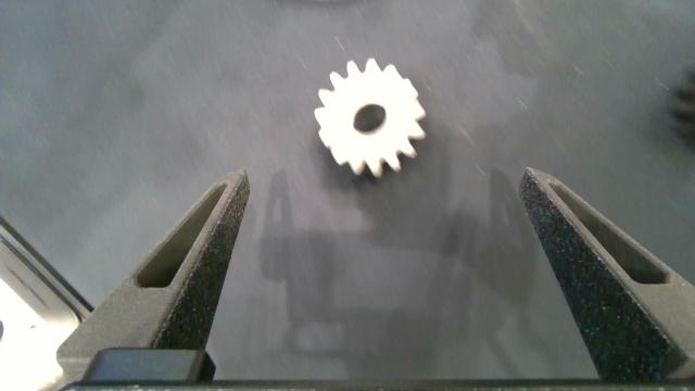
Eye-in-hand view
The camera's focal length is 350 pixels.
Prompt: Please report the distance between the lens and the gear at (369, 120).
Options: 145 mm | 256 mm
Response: 145 mm

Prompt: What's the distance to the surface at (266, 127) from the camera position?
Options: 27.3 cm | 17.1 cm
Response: 17.1 cm

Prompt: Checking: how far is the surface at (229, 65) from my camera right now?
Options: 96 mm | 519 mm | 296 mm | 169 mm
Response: 169 mm

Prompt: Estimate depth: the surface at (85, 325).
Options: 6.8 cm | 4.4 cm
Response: 6.8 cm

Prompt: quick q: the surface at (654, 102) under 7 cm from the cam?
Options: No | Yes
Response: No

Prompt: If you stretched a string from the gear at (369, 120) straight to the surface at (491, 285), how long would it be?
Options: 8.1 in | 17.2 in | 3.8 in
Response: 3.8 in

